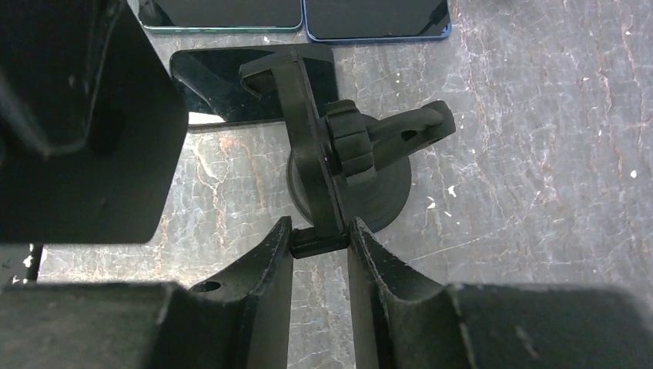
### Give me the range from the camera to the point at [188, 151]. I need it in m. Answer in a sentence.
In camera coordinates, the point at [188, 151] has a depth of 0.292 metres.

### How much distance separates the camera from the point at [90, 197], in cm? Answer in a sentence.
The estimated depth of the point at [90, 197] from the camera is 9.9 centimetres.

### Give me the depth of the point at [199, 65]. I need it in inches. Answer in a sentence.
The range from the camera to the point at [199, 65] is 11.6 inches.

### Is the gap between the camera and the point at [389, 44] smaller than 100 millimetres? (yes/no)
no

